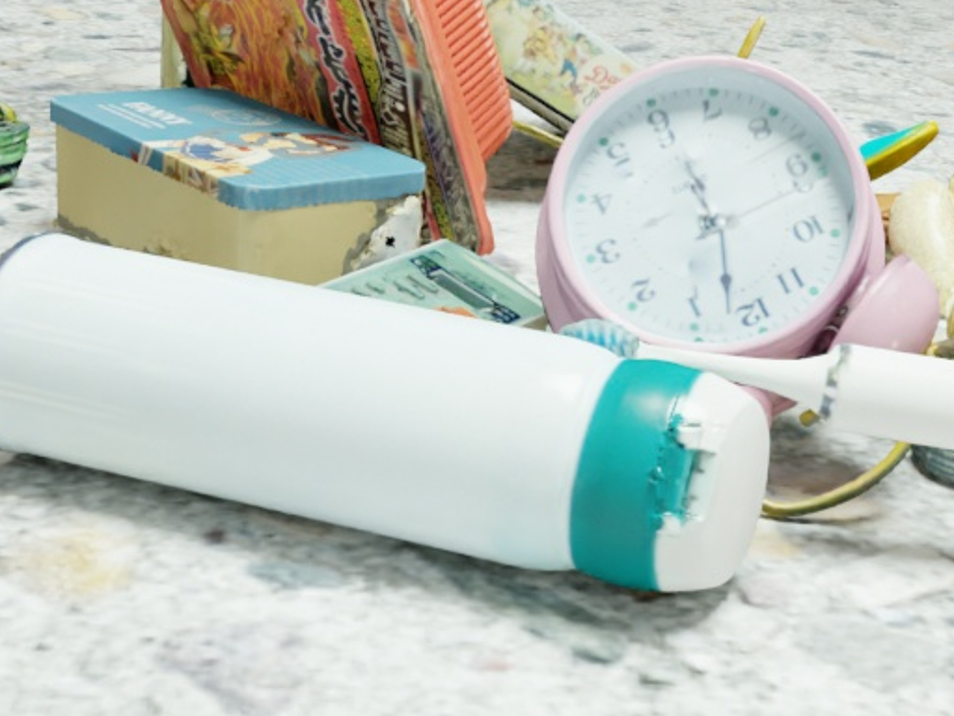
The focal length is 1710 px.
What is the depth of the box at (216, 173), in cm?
69.5
